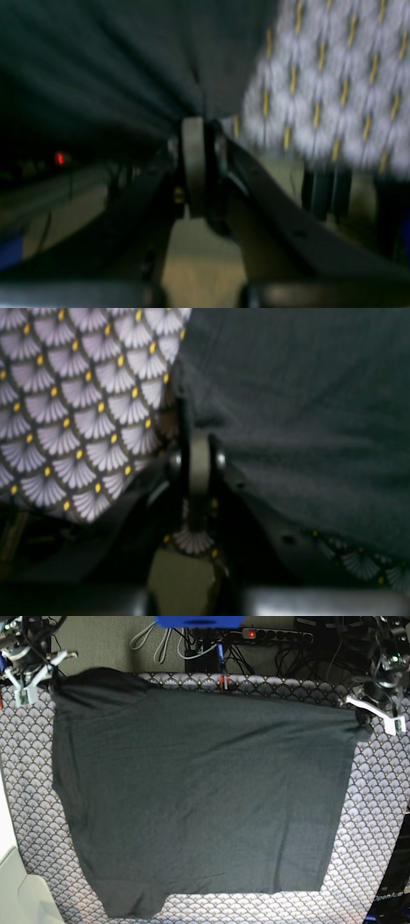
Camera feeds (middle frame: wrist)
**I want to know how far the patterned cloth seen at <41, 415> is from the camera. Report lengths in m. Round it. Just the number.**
0.17

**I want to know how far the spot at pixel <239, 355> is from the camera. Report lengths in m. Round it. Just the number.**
0.20

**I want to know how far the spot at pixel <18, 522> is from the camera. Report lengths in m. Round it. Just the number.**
0.76

